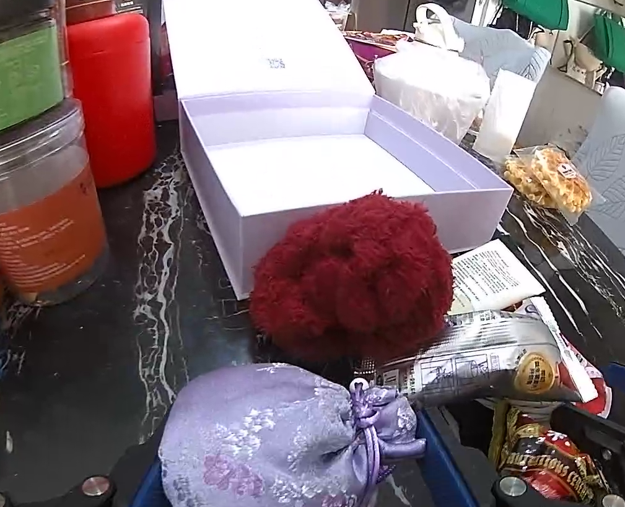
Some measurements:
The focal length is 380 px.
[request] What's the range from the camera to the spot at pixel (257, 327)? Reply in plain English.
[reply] The z-distance from the camera to the spot at pixel (257, 327) is 210 millimeters.
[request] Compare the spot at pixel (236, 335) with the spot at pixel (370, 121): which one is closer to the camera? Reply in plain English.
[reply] From the camera's viewpoint, the closer of the spot at pixel (236, 335) and the spot at pixel (370, 121) is the spot at pixel (236, 335).
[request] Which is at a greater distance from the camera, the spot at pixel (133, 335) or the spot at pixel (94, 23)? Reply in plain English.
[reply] Between the spot at pixel (133, 335) and the spot at pixel (94, 23), the more distant from the lens is the spot at pixel (94, 23).
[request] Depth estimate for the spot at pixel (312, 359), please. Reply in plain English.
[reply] Looking through the camera, the spot at pixel (312, 359) is about 188 millimeters away.
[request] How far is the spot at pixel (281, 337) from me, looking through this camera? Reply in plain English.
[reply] Along the camera's viewing axis, the spot at pixel (281, 337) is 178 millimeters out.
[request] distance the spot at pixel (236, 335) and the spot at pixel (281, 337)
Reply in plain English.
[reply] The 3D distance between the spot at pixel (236, 335) and the spot at pixel (281, 337) comes to 38 millimeters.
